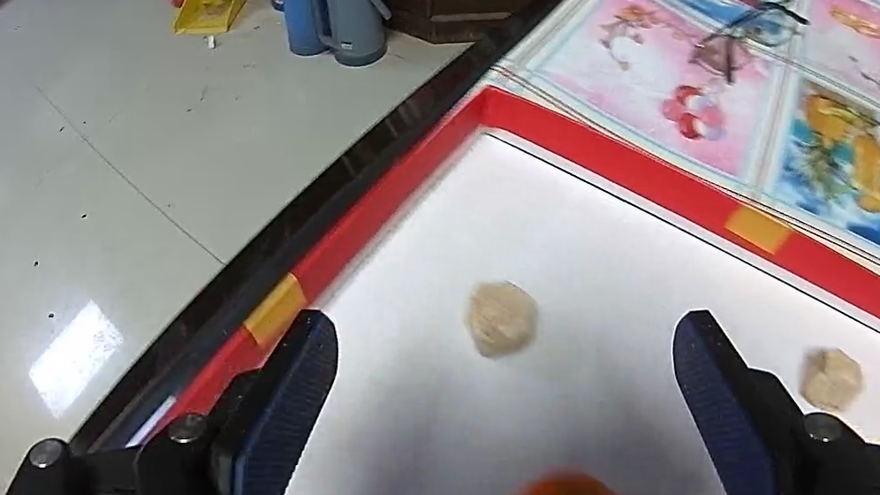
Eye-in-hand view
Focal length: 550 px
Is it true that the part of the white tray @ column 601, row 158 is anywhere but the right half of the image?
No

Is a leftward sweep from the image centre the one that risks meeting the white tray @ column 601, row 158?
No

